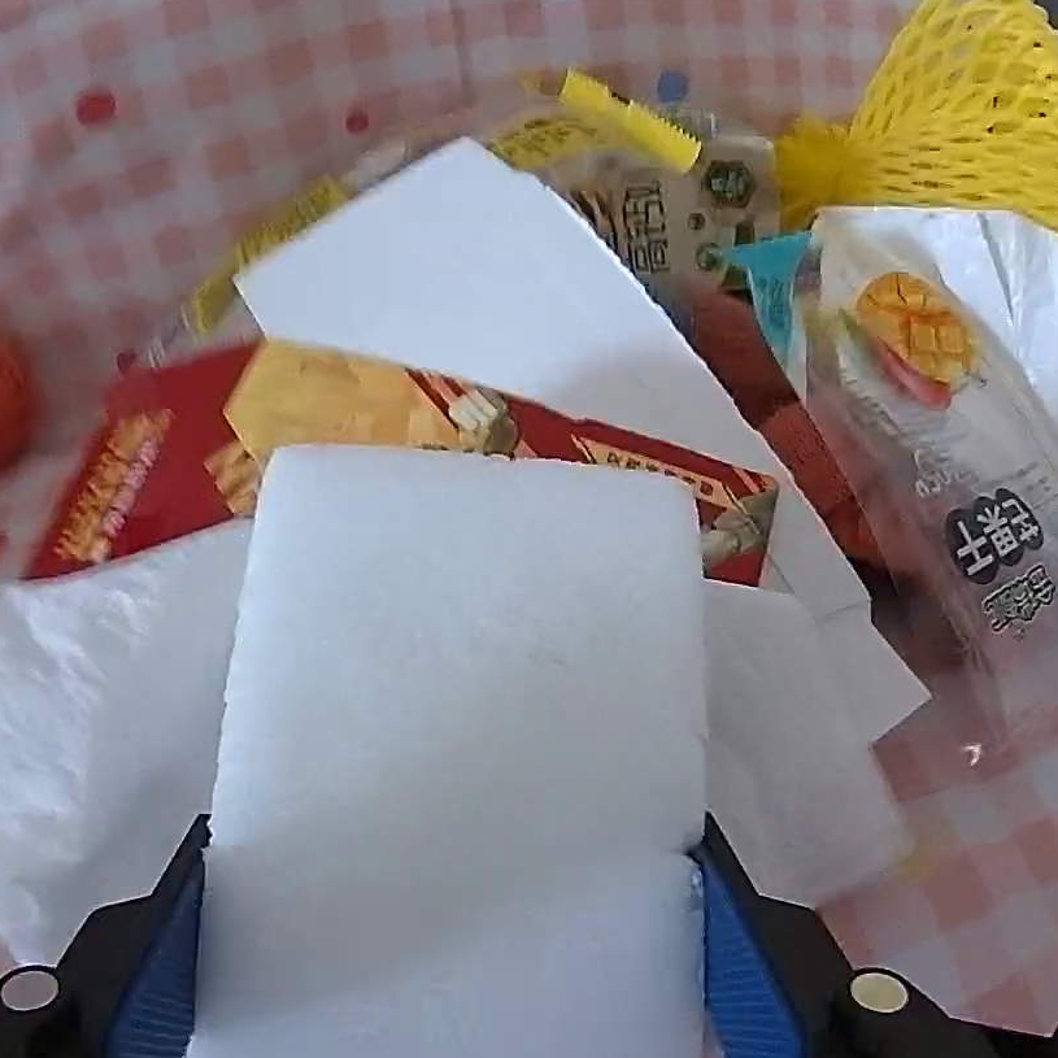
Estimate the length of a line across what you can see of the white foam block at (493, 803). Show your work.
Physical size ≈ 6.6 cm
Endpoints: (216, 783), (701, 819)
Size in the image = √((701 - 216)² + (819 - 783)²) = 486 px
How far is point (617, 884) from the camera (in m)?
0.10
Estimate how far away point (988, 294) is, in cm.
18.3
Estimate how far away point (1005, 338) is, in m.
0.18
